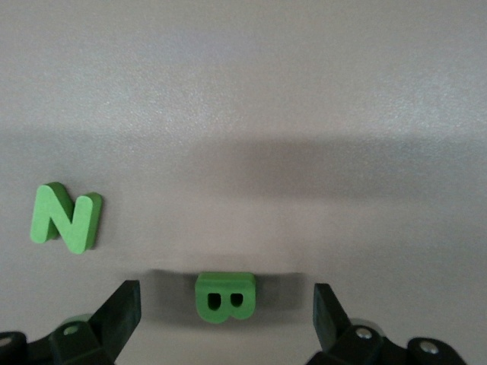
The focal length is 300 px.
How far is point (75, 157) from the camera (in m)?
0.151
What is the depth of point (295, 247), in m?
0.155
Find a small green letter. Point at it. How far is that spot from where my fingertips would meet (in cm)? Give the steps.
Where the fingertips would meet: at (227, 297), depth ≈ 16.4 cm
Small green letter: at (56, 217), depth ≈ 14.9 cm
Forward = object depth − fingertip depth = 14.9 − 16.4 = -1.5 cm
Right of the fingertips ≈ -8.6 cm
Down from the fingertips ≈ -4.6 cm
Total distance = √(forward² + right² + down²) = √((-1.5)² + (-8.6)² + (-4.6)²) = 9.9 cm
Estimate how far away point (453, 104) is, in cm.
14.1
